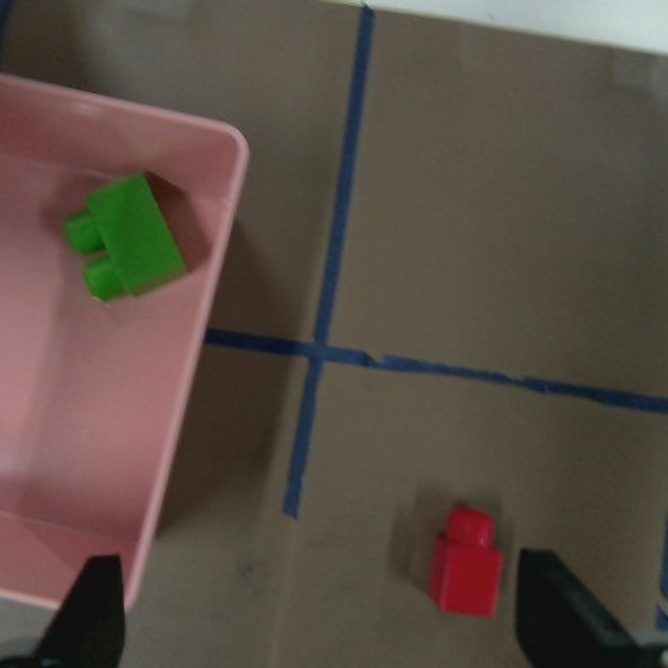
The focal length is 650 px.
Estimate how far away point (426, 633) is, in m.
0.392
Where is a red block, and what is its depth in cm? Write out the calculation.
Position in the image: (465, 561)
Edge pixels: (459, 613), (476, 509)
Size in the image = √((476 − 459)² + (613 − 509)²) = 105 px
True size ≈ 5.9 cm
Distance from the camera = focal length × true size ÷ size in the image = 650 × 5.9 ÷ 105 = 36.5 cm
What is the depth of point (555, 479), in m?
0.400
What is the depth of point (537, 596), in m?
0.134
